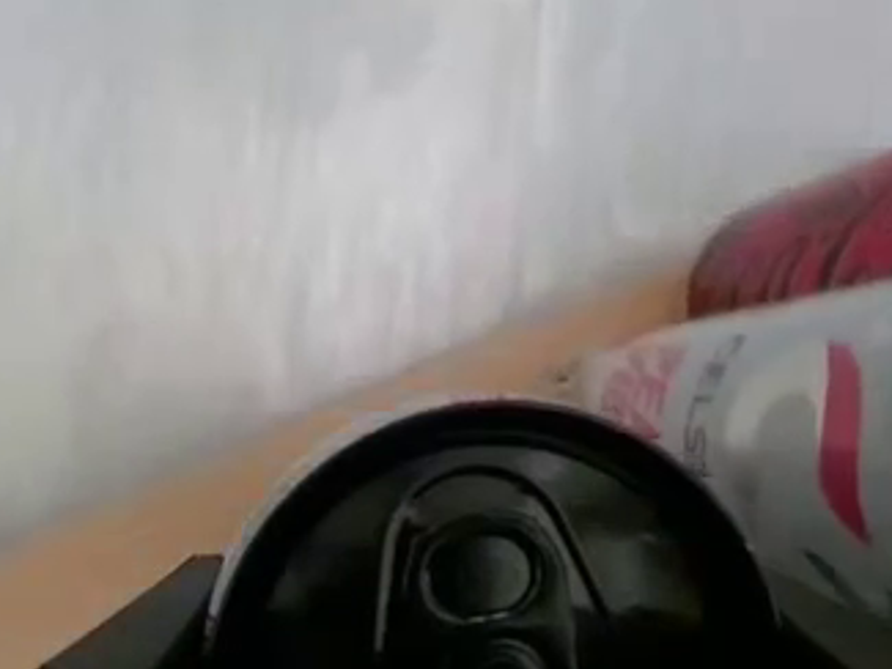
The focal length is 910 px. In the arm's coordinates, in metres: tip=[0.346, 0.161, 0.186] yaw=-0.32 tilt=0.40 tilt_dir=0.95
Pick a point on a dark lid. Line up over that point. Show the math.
Dark lid: pixel (495, 631)
Spot straight below the gripper: (475, 619)
Gap right in the image ~ -0.003 m
Gap up in the image ~ 0.001 m
Image right, in the arm's axes = (cos(yaw), sin(yaw)) = (cos(-0.32), sin(-0.32)) = (0.949, -0.315)
Image up, in the arm's axes = (-sin(yaw), cos(yaw)) = (0.315, 0.949)
Move = gap right * image right + gap up * image up = -0.003 * (0.949, -0.315) + 0.001 * (0.315, 0.949) = (-0.003, 0.002) m
Goal = tip + move = (0.346, 0.161) + (-0.003, 0.002) = (0.343, 0.163) m
Length of the move = sqrt((-0.003)**2 + 0.002**2) = 0.004 m
Lined up before moving (within 0.02 m)? 0.004 < 0.02, so yes
